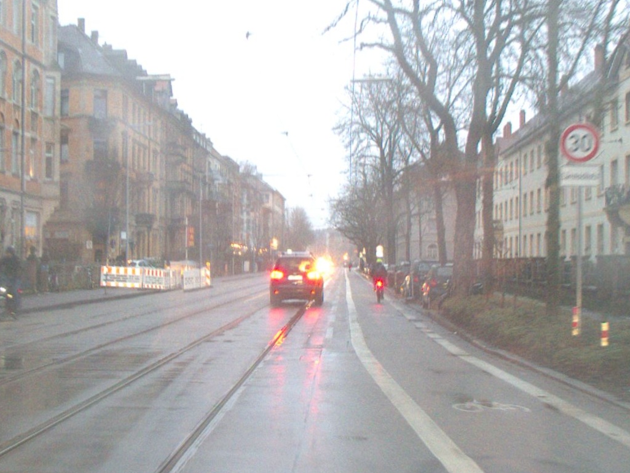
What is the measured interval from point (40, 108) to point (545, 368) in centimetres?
4838

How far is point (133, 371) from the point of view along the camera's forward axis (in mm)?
49788

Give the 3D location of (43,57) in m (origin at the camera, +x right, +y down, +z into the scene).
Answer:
(-16.48, -10.36, 59.28)

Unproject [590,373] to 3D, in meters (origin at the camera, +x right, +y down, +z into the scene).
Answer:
(3.69, 1.76, 13.66)

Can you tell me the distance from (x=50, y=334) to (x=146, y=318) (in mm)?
4889

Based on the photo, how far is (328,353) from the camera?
55.8 feet

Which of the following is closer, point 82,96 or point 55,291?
point 55,291

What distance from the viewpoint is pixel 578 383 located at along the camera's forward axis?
1305 centimetres

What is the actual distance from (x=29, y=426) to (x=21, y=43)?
50030 mm

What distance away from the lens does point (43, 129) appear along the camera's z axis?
5925 cm

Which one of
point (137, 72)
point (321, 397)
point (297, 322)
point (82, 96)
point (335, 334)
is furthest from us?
point (82, 96)

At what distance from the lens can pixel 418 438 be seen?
8671 millimetres

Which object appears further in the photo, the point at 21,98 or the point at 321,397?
the point at 21,98

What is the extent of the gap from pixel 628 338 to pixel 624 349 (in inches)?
26.2

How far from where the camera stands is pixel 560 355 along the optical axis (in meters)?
15.1

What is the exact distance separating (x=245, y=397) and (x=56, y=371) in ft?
131

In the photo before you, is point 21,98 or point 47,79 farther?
point 47,79

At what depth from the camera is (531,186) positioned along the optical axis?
617 inches

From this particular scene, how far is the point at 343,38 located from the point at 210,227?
21.9 m

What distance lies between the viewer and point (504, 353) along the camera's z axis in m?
16.8

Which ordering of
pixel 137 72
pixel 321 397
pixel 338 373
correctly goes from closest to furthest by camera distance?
1. pixel 321 397
2. pixel 338 373
3. pixel 137 72

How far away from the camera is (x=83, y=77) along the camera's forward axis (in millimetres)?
77941

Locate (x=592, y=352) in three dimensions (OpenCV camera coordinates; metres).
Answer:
(4.00, 1.60, 14.70)
